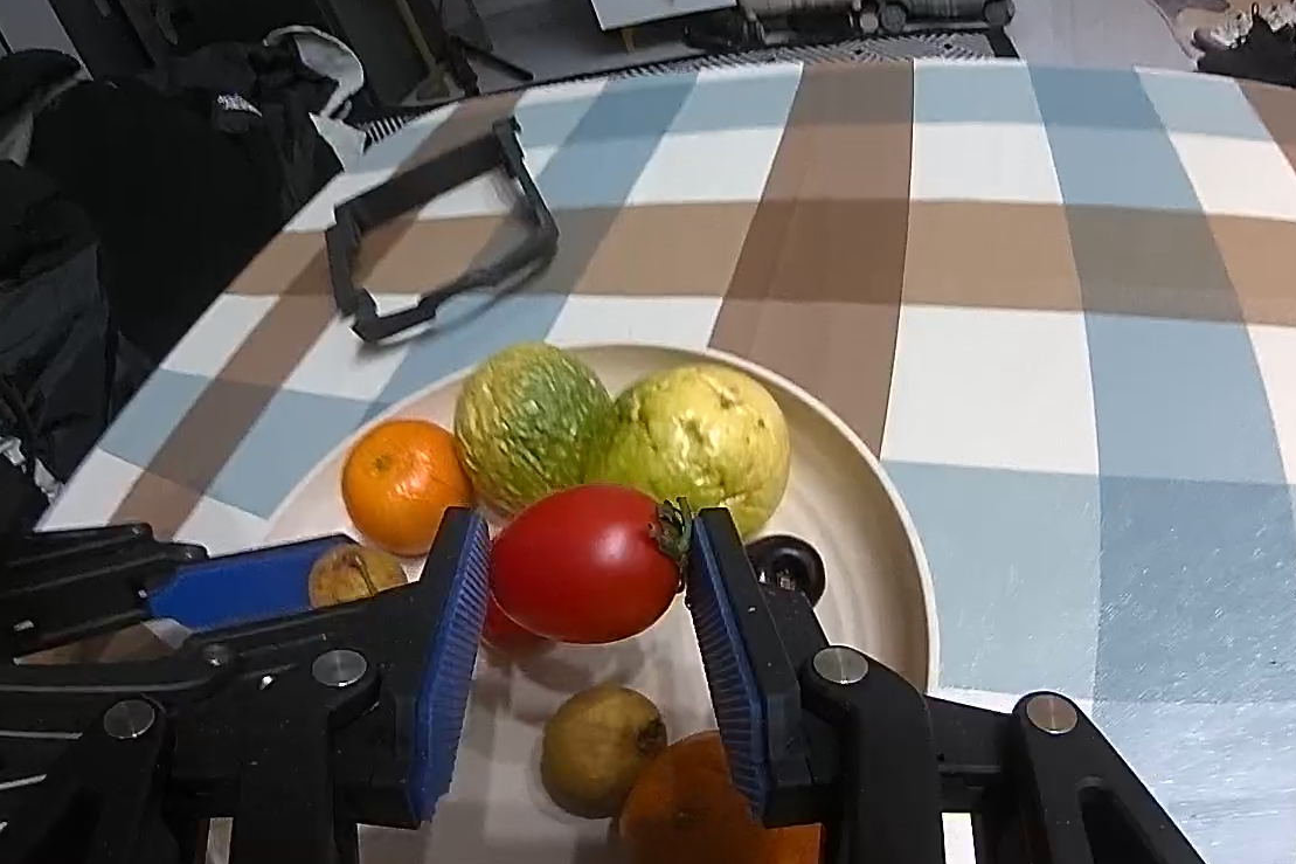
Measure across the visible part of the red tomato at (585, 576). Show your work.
Physical span ≈ 2.7 cm
Endpoints: (564, 492), (602, 642)
Apparent span = √((602 − 564)² + (642 − 492)²) = 155 px
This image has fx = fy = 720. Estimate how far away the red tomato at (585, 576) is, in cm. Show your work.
Depth = focal length × physical span / apparent span = 720 × 2.7 / 155 = 12.5 cm
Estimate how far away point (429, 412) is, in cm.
23.1
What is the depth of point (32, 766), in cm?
7.8
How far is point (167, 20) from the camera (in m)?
1.989
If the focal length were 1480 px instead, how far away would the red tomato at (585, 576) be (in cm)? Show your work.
Depth = focal length × physical span / apparent span = 1480 × 2.7 / 155 = 25.8 cm
